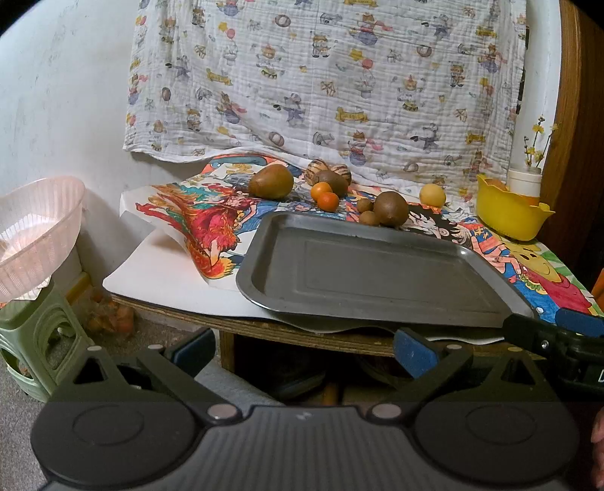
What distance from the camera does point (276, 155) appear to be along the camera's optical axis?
0.578m

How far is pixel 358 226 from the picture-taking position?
0.362 m

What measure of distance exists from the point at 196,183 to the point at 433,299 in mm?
359

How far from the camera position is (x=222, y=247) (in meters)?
0.283

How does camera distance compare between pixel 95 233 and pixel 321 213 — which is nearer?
pixel 321 213

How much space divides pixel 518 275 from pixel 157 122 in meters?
0.789

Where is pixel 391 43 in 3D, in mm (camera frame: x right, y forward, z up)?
(187, 443, 470)

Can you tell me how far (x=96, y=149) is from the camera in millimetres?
615

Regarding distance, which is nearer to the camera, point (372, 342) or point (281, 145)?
point (372, 342)

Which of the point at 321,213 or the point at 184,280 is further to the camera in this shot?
the point at 321,213

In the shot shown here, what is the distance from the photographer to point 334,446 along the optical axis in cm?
4.6

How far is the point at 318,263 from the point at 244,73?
0.495m

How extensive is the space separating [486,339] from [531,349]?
0.104m

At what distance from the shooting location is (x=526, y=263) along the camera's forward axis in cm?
39.6

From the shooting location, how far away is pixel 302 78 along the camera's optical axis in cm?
50.0

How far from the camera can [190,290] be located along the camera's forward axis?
21.5 centimetres

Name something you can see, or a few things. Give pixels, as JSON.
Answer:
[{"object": "green stool", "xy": [34, 340]}]

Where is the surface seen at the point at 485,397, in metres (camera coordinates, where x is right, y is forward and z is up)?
(0.048, 0.057, -0.036)
